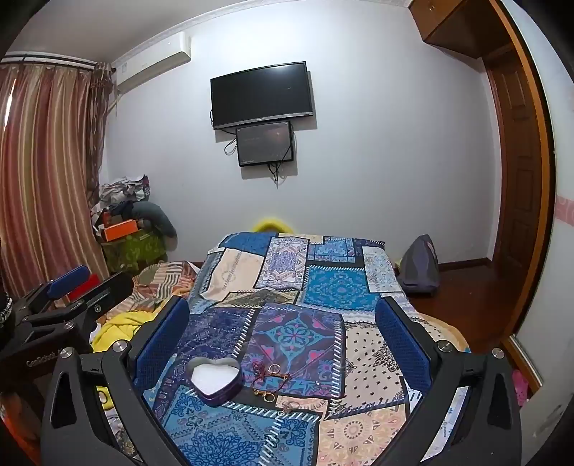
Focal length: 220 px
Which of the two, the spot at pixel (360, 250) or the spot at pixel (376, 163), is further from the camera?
The spot at pixel (376, 163)
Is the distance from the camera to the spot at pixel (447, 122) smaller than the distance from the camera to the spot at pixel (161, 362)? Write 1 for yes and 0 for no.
0
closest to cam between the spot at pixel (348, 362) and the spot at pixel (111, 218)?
The spot at pixel (348, 362)
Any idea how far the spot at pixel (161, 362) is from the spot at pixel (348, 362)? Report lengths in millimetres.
378 millimetres
